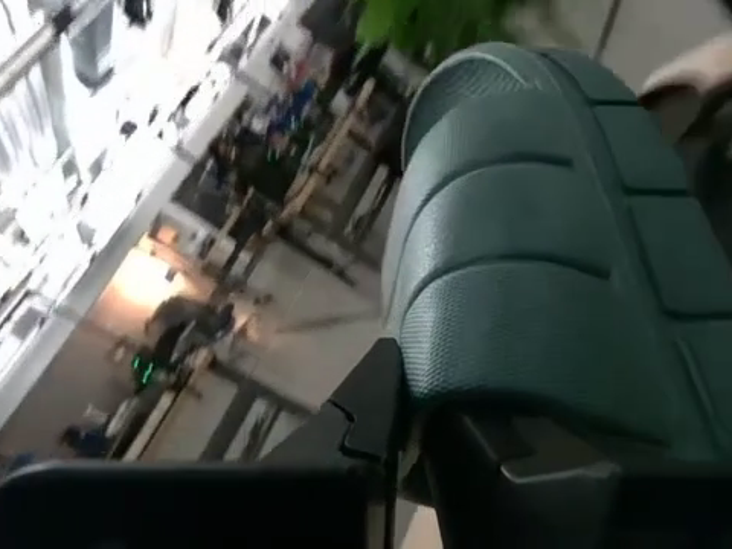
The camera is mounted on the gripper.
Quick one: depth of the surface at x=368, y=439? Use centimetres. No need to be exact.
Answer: 6cm or so.
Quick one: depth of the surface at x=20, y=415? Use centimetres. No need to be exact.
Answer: 342cm or so.
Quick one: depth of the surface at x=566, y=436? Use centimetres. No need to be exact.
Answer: 6cm or so.
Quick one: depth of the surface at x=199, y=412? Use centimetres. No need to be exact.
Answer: 293cm or so.
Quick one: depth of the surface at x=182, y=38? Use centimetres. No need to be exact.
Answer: 425cm or so.
